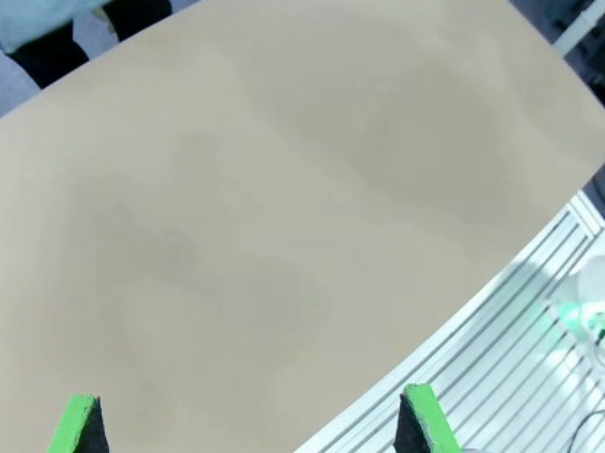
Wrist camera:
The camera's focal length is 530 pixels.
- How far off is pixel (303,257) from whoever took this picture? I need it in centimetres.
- 66.9 centimetres
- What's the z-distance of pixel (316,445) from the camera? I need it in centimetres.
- 72.9 centimetres
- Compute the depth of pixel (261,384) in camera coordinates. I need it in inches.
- 24.0 inches
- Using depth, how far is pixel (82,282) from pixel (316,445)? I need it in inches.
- 16.0 inches
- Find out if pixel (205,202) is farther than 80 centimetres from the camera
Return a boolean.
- False
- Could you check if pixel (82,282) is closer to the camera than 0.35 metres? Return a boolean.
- False
